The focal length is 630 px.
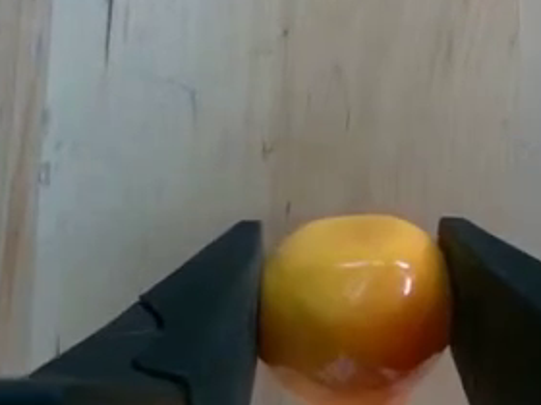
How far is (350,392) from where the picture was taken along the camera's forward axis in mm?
94

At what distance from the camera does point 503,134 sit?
0.384 ft

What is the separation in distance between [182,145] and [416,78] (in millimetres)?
46

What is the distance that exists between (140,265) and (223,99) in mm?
34

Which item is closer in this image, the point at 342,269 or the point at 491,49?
the point at 342,269

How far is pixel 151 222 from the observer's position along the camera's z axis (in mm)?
118

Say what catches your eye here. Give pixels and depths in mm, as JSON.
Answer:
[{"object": "small yellow-orange fruit", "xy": [352, 309], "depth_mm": 91}]

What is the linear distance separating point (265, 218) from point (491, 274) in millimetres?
47

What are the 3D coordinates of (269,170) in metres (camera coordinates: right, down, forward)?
(0.000, -0.006, 0.118)

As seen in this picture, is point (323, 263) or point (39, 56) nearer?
point (323, 263)

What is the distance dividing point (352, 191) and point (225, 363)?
4.9 cm

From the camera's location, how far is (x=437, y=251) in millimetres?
99

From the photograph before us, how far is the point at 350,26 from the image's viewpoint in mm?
117

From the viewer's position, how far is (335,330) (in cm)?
9.1

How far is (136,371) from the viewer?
2.45 inches

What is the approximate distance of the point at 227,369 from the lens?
8.0cm

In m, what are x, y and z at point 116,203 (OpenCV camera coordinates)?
(-0.028, 0.000, 0.118)
